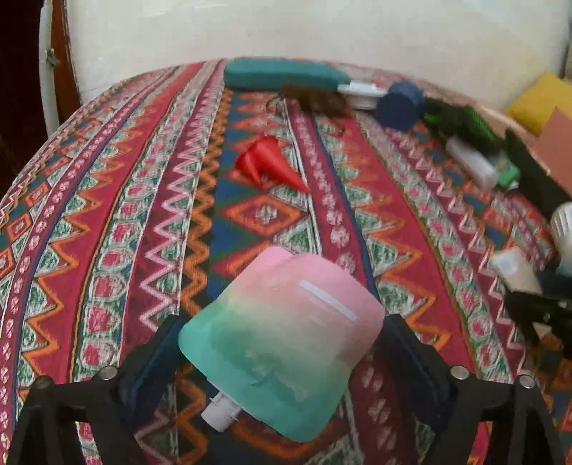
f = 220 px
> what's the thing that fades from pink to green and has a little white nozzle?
a soft pouch with a spout
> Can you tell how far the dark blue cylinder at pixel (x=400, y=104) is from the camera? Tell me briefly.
The dark blue cylinder at pixel (x=400, y=104) lies at roughly 8.4 in from the camera.
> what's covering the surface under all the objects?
it's a patterned cloth with zigzags, diamonds and floral stripes.
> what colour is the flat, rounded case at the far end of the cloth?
teal
